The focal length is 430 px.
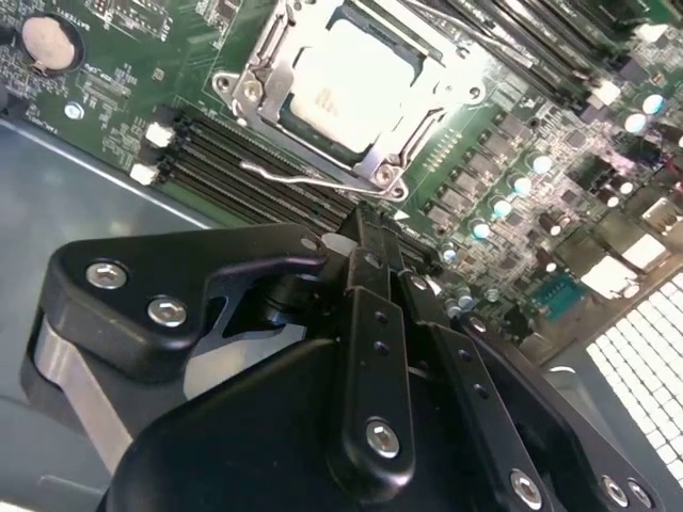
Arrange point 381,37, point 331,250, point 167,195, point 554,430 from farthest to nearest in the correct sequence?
1. point 167,195
2. point 381,37
3. point 331,250
4. point 554,430

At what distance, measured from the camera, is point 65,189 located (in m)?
0.188

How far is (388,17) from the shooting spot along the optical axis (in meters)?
0.167

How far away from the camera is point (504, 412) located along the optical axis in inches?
3.18

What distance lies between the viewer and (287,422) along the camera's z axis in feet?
0.215

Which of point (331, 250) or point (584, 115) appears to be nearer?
point (331, 250)

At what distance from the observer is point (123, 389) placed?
65 mm

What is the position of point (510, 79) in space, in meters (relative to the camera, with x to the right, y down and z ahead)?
(0.074, -0.075, 0.181)

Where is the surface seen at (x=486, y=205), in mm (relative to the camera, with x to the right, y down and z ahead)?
(73, -24, 211)

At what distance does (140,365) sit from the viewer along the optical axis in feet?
0.216

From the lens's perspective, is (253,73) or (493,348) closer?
(493,348)

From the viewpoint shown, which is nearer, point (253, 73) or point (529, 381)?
point (529, 381)

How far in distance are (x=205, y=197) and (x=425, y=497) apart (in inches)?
6.93

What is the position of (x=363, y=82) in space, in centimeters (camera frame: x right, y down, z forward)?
(1.0, -7.1, 17.5)

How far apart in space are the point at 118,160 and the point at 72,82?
0.037 meters

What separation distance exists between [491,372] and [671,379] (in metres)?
0.118

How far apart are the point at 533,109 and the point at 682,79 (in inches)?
2.48

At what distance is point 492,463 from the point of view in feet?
0.218

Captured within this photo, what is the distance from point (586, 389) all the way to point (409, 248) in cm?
10.8

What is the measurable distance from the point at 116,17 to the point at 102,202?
0.252 ft

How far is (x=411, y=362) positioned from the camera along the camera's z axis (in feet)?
0.330

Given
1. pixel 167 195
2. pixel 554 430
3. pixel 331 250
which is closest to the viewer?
pixel 554 430

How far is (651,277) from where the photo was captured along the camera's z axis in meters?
0.196
